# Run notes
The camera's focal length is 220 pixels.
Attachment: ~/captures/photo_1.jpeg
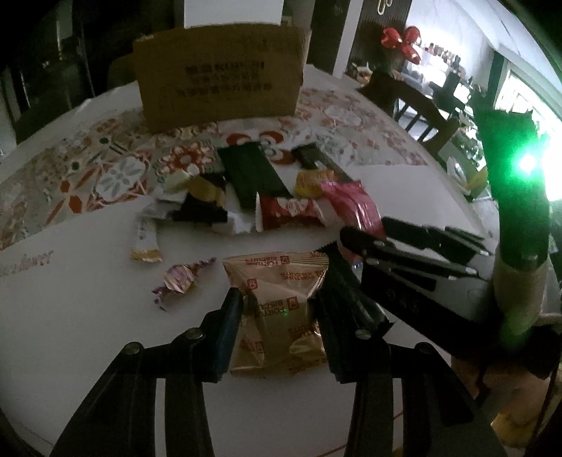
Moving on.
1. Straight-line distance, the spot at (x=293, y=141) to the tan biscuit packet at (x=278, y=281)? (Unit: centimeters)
The vector from the spot at (x=293, y=141) to the tan biscuit packet at (x=278, y=281) has a length of 21.3 cm.
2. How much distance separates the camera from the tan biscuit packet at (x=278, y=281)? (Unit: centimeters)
The estimated depth of the tan biscuit packet at (x=278, y=281) from the camera is 11.5 cm.
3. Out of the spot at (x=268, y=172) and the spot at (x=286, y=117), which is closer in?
Between the spot at (x=268, y=172) and the spot at (x=286, y=117), the one that comes first in depth is the spot at (x=268, y=172).
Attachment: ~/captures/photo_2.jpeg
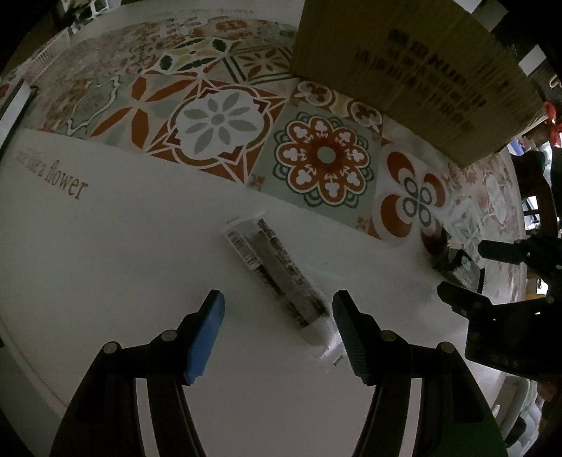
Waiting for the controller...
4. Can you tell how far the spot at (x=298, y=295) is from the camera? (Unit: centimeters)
The spot at (x=298, y=295) has a depth from the camera of 11.5 cm.
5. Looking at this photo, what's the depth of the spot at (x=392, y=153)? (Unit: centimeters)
The depth of the spot at (x=392, y=153) is 16.3 cm.
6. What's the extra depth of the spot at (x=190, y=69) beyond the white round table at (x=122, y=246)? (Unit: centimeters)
The range offset of the spot at (x=190, y=69) beyond the white round table at (x=122, y=246) is 3.8 cm.
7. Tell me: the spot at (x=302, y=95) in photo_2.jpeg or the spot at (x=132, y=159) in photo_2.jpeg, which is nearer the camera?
The nearer to the camera, of the spot at (x=302, y=95) in photo_2.jpeg and the spot at (x=132, y=159) in photo_2.jpeg, is the spot at (x=132, y=159) in photo_2.jpeg.
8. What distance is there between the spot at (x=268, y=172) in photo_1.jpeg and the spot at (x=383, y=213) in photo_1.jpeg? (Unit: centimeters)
The distance from the spot at (x=268, y=172) in photo_1.jpeg to the spot at (x=383, y=213) in photo_1.jpeg is 13.0 cm.
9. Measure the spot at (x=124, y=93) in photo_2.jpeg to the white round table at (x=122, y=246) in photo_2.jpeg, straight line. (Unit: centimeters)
The direct distance between the spot at (x=124, y=93) in photo_2.jpeg and the white round table at (x=122, y=246) in photo_2.jpeg works out to 17.0 cm.
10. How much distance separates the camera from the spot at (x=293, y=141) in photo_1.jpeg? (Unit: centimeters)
The distance between the lens and the spot at (x=293, y=141) in photo_1.jpeg is 26.4 cm.
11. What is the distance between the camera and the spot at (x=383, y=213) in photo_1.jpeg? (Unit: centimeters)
Relative to the camera, the spot at (x=383, y=213) in photo_1.jpeg sits at a depth of 21.4 cm.
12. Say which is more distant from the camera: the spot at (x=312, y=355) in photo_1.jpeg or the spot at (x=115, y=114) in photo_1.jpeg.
Comparing the spot at (x=312, y=355) in photo_1.jpeg with the spot at (x=115, y=114) in photo_1.jpeg, the object at greater depth is the spot at (x=115, y=114) in photo_1.jpeg.
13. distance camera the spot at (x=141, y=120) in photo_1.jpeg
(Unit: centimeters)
The distance from the camera to the spot at (x=141, y=120) in photo_1.jpeg comes out to 27.9 cm.
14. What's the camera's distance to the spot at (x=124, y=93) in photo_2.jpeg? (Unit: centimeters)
The spot at (x=124, y=93) in photo_2.jpeg lies at roughly 14.5 cm from the camera.
